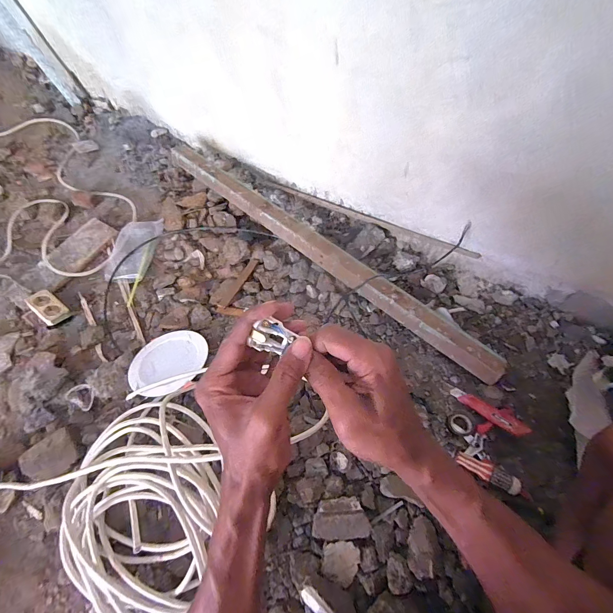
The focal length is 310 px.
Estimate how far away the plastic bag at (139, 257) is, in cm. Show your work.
Edges: (161, 219), (106, 279)
Physical span across the line of sight ≈ 24.3 cm
Span in pixels = √((161 - 106)² + (279 - 219)²) = 81 px
Depth = focal length · physical span / span in pixels = 310 · 24.3 / 81 = 93.0 cm
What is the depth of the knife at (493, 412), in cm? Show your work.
Edges: (449, 389), (531, 432)
Physical span across the line of sight ≈ 19.3 cm
Span in pixels = √((531 - 449)² + (432 - 389)²) = 93 px
Depth = focal length · physical span / span in pixels = 310 · 19.3 / 93 = 64.3 cm
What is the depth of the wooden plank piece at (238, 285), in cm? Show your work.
Edges: (255, 258), (219, 308)
Physical span across the line of sight ≈ 17.0 cm
Span in pixels = √((255 - 219)² + (308 - 258)²) = 62 px
Depth = focal length · physical span / span in pixels = 310 · 17.0 / 62 = 85.0 cm
